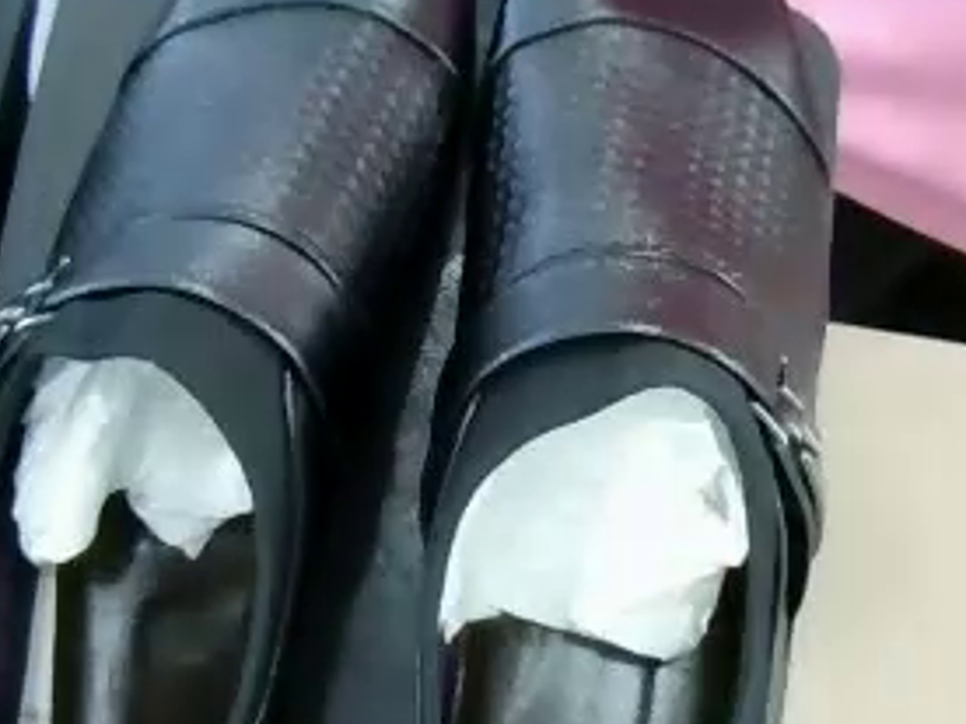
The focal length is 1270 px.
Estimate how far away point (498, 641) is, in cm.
21.5
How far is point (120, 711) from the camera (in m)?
0.262
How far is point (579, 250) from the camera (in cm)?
22.4
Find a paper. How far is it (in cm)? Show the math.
Location: (607, 533)
Edges: (465, 504), (747, 533)
Size in the image = √((747 - 465)² + (533 - 504)²) = 283 px
Real size ≈ 4.7 cm
Distance = focal length · real size / size in the image = 1270 · 4.7 / 283 = 21.1 cm
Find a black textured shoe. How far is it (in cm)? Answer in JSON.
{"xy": [652, 201], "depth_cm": 23.0}
